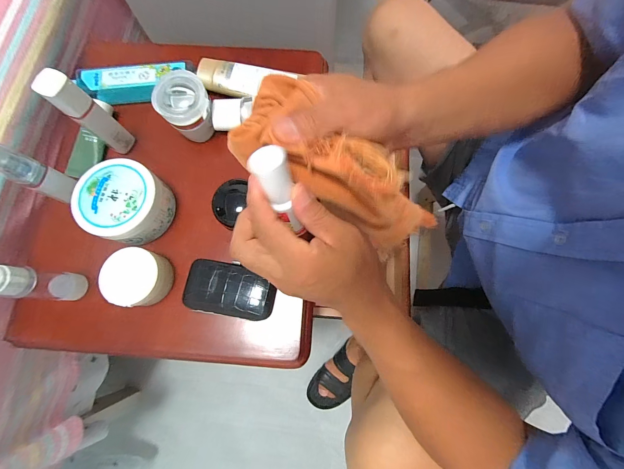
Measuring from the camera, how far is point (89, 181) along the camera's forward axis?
0.340m

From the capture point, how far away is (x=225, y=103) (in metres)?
0.397

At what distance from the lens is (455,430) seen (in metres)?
0.247

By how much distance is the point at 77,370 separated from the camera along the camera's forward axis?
51.3 cm

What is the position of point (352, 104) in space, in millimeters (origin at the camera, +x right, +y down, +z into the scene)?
(31, -100, 222)

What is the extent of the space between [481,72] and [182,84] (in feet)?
1.112

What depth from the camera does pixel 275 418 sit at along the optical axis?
29.57 inches

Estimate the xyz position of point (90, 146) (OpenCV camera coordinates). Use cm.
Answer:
(-30.5, -12.1, 39.7)

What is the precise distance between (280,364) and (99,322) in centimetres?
22.7

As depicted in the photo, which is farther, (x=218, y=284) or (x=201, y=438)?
(x=201, y=438)

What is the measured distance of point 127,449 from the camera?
71.7 centimetres

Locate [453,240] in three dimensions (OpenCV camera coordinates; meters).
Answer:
(0.252, 0.010, 0.513)

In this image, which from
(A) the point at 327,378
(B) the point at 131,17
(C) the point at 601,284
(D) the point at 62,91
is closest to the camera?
(C) the point at 601,284

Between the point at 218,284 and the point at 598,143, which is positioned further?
the point at 218,284

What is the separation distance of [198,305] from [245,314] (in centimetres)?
5.8

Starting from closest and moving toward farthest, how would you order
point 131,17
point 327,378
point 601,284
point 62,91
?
point 601,284, point 62,91, point 131,17, point 327,378

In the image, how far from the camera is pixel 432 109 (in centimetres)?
25.8

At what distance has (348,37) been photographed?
117.2 cm

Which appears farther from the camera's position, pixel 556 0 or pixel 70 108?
pixel 556 0

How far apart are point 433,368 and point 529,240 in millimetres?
160

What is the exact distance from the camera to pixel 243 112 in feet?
1.297

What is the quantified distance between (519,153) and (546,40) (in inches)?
4.43

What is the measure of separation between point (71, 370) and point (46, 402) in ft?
0.170
